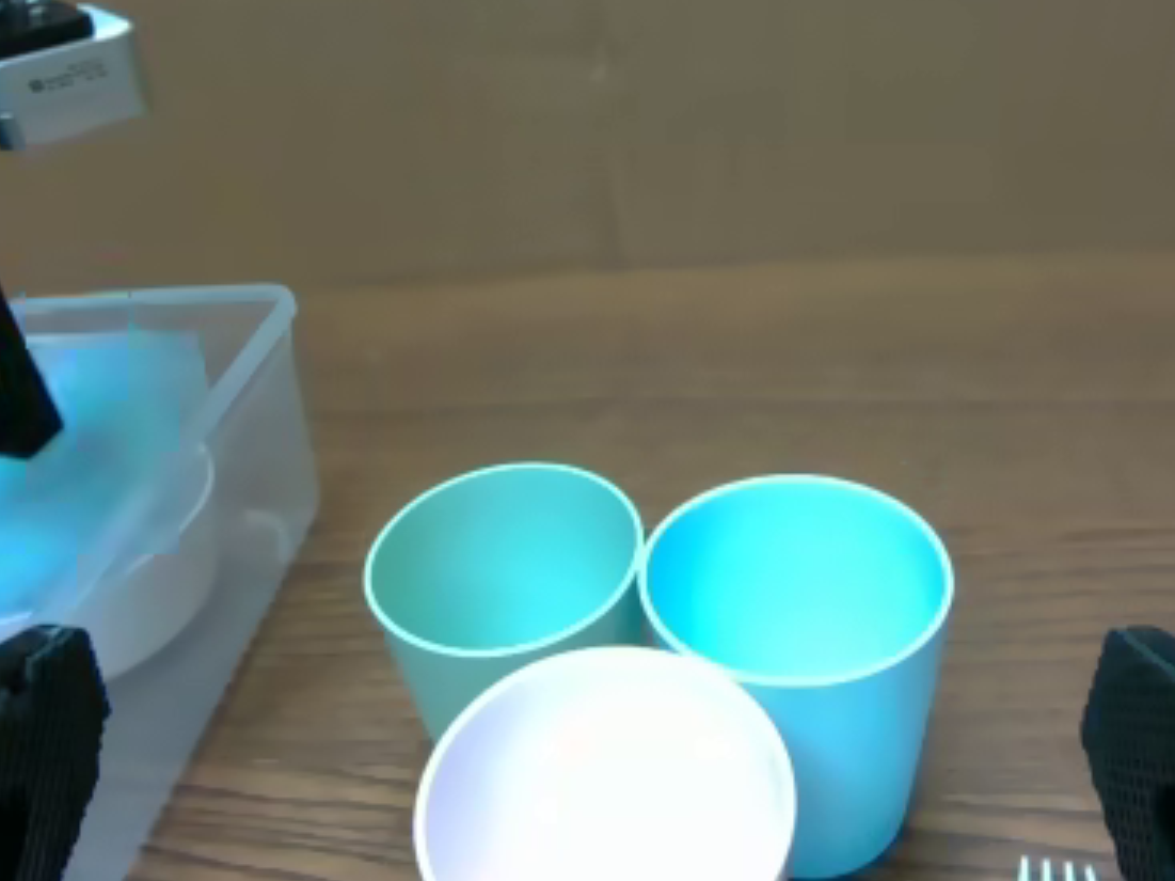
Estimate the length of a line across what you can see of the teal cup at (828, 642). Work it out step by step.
True size ≈ 8.6 cm
Edge pixels: (738, 484), (910, 784)
Apparent size = sqrt((910 - 738)^2 + (784 - 484)^2) = 346 px
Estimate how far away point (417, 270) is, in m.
0.662
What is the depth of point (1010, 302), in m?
0.543
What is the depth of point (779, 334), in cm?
54.4
